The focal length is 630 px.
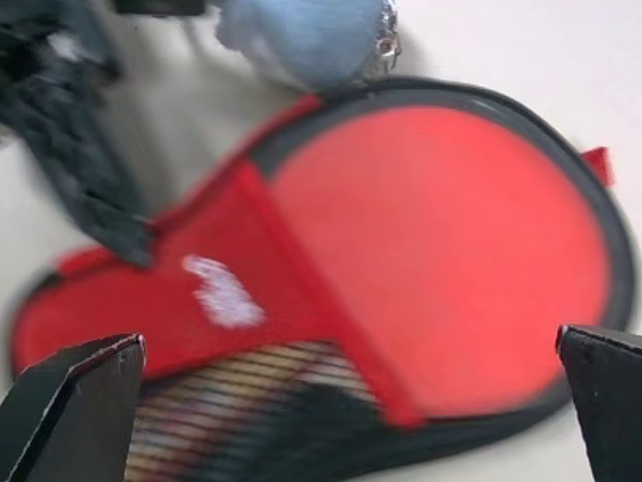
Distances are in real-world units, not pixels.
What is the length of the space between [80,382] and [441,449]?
0.199 meters

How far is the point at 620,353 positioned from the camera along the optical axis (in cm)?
8.9

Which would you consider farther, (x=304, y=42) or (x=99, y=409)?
(x=304, y=42)

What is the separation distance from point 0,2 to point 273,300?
143mm

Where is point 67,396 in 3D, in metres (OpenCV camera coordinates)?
(-0.029, 0.018, 0.071)

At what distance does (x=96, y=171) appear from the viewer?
0.737 feet

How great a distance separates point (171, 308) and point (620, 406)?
0.603ft

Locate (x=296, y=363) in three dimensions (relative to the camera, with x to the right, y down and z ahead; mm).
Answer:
(-9, 48, 243)

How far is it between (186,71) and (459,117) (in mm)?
139

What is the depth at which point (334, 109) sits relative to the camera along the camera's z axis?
30.3cm

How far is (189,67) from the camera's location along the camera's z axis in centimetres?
32.7

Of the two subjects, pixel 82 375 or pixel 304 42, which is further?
pixel 304 42

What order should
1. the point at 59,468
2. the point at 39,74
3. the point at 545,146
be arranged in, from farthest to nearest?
the point at 545,146
the point at 39,74
the point at 59,468

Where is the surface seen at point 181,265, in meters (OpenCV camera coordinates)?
(-0.056, 0.010, 0.250)

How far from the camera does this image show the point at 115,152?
23.3 cm

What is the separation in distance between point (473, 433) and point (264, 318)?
3.73 inches

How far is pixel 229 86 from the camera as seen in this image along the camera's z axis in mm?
323

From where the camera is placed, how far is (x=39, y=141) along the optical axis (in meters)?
0.223

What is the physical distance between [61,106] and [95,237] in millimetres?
48

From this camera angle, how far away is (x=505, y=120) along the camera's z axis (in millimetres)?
321

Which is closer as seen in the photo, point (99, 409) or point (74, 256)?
point (99, 409)

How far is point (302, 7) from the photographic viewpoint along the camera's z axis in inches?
10.47

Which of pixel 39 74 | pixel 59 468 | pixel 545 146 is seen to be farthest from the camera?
pixel 545 146
